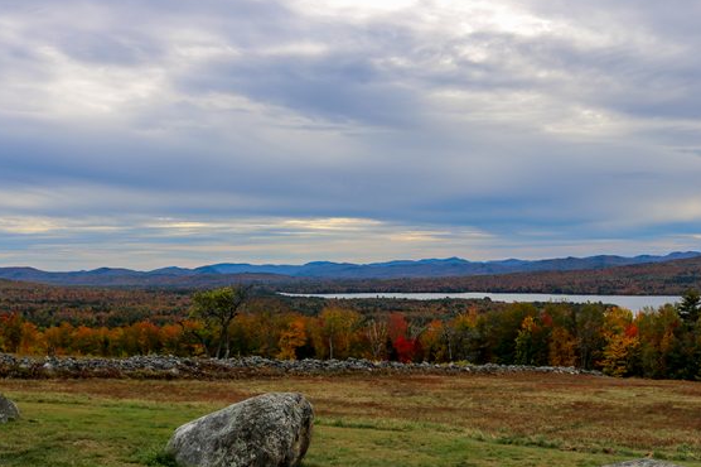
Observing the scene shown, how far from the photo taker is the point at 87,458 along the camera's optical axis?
49.6ft

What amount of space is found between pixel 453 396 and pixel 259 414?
29303mm

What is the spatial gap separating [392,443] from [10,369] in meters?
28.3

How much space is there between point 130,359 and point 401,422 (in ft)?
90.3

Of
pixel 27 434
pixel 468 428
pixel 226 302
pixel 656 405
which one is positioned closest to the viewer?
pixel 27 434

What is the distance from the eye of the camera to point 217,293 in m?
67.3

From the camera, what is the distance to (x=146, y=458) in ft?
49.6

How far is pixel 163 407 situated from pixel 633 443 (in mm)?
19671

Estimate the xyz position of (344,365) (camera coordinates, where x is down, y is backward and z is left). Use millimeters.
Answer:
(12061, -58104, 553)

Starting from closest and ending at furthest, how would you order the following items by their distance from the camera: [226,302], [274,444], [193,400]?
[274,444], [193,400], [226,302]

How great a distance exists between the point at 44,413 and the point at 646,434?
79.3ft

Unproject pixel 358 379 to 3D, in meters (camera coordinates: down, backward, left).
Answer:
(11.99, -52.29, -0.64)

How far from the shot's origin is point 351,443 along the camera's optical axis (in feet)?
68.4

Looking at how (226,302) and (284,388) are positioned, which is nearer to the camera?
(284,388)

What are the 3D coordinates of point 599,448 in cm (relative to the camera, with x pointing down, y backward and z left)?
(759, -2285, -873)

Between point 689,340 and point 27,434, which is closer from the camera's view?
point 27,434

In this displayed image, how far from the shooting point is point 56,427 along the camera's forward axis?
741 inches

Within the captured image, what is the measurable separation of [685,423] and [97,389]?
101 ft

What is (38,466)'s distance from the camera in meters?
14.2

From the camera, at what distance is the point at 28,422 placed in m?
19.3

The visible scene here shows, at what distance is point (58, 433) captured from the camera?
1763 cm

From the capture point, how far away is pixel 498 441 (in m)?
23.6

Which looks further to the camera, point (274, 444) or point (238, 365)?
point (238, 365)
